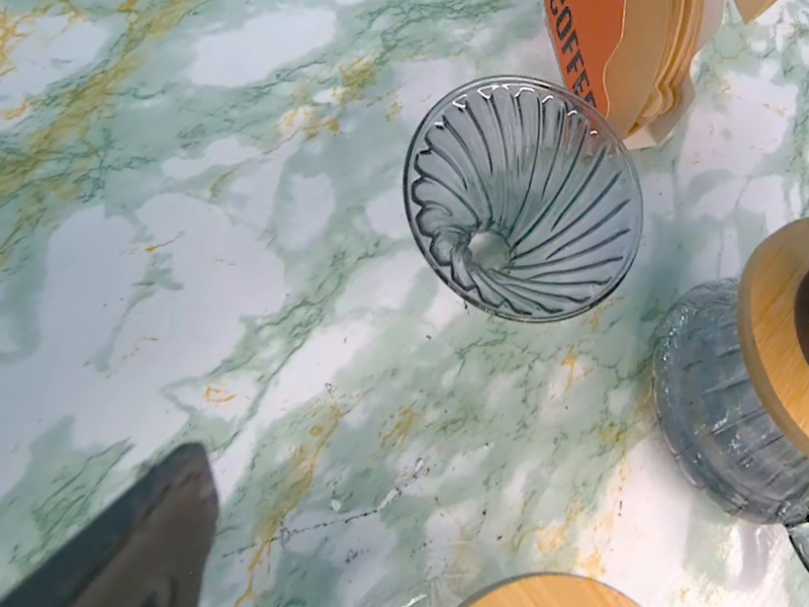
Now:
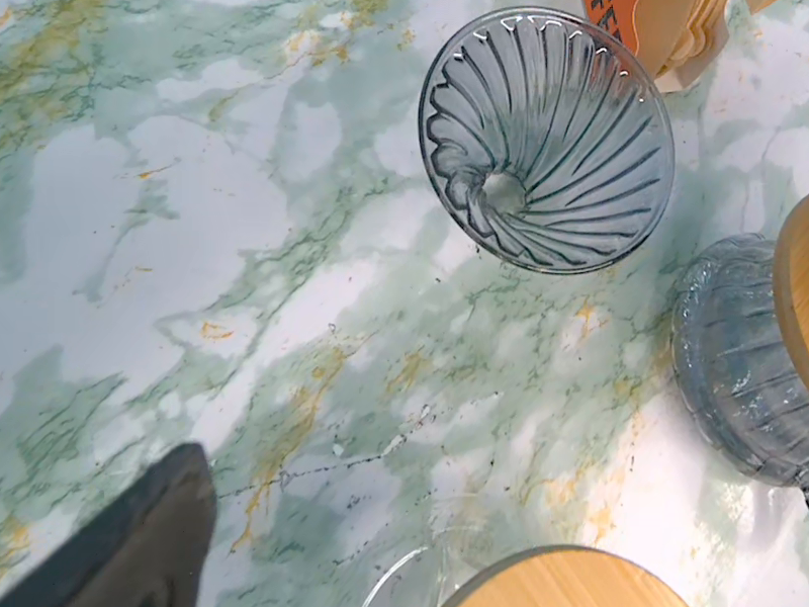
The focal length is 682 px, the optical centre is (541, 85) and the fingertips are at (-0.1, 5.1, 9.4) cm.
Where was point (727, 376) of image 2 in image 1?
[705, 416]
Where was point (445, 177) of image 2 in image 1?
[430, 236]
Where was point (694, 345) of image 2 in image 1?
[674, 388]
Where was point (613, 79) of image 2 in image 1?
[584, 138]
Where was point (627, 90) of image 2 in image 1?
[598, 147]
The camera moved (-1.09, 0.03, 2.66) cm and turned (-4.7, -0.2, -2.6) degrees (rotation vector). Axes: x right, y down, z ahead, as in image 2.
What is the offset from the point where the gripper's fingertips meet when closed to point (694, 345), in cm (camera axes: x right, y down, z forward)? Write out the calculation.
Match in image 1: (674, 388)
Lens distortion: small
With the camera's turn undone = (674, 388) rotated by (4.7, 0.2, 2.6) degrees = (660, 329)
Shift in x = 660 - 694 = -34 px
Pixels from centre = 660 - 541 = 119 px
Depth = (focal length · move right - pixels from centre · move ahead) / shift = (682 · (-1.09) - 119 · 2.66) / (-34) = (-743.38 - 316.54) / (-34) = -1059.92 / (-34) = 31.2 cm
Right of the camera ≈ 7.0 cm
Down from the camera ≈ 11.2 cm
From the fingertips = (right, down, depth) - fingertips = (7.0, 11.2, 31.2) - (-0.1, 5.1, 9.4) = (7.1, 6.1, 21.8) cm
Between the fingers? no
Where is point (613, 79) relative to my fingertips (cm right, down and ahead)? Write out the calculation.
Match in image 1: (584, 138)
Lens distortion: small
With the camera's turn undone = (584, 138) rotated by (4.7, 0.2, 2.6) degrees = (585, 84)
Shift in x = 585 - 613 = -28 px
Pixels from centre = 585 - 541 = 44 px
Depth = (focal length · move right - pixels from centre · move ahead) / shift = (682 · (-1.09) - 44 · 2.66) / (-28) = (-743.38 - 117.04) / (-28) = -860.42 / (-28) = 30.7 cm
Right of the camera = (x - centre x) · depth / focal length = (613 - 541) · 30.7 / 682 = 3.2 cm
Down from the camera = (y - centre y) · depth / focal length = (79 - 85) · 30.7 / 682 = -0.3 cm
From the fingertips = (right, down, depth) - fingertips = (3.2, -0.3, 30.7) - (-0.1, 5.1, 9.4) = (3.3, -5.4, 21.3) cm
Between the fingers? no
